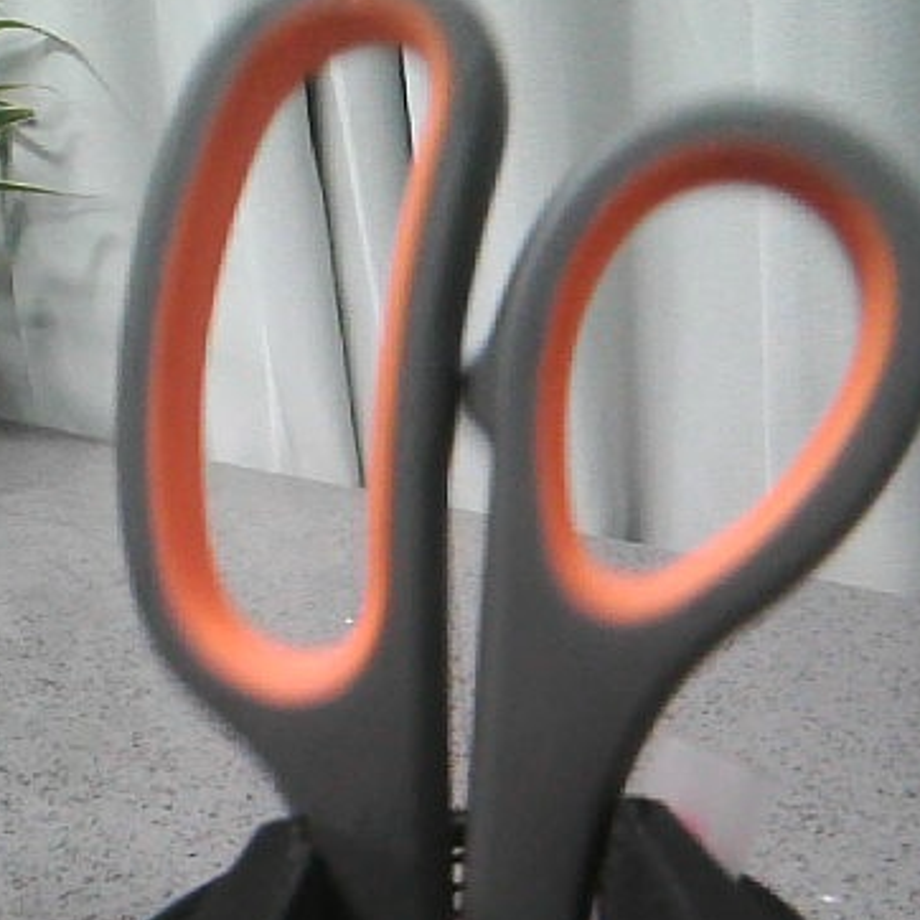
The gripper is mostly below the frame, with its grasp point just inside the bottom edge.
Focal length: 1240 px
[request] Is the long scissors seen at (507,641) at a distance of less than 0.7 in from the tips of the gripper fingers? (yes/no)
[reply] no
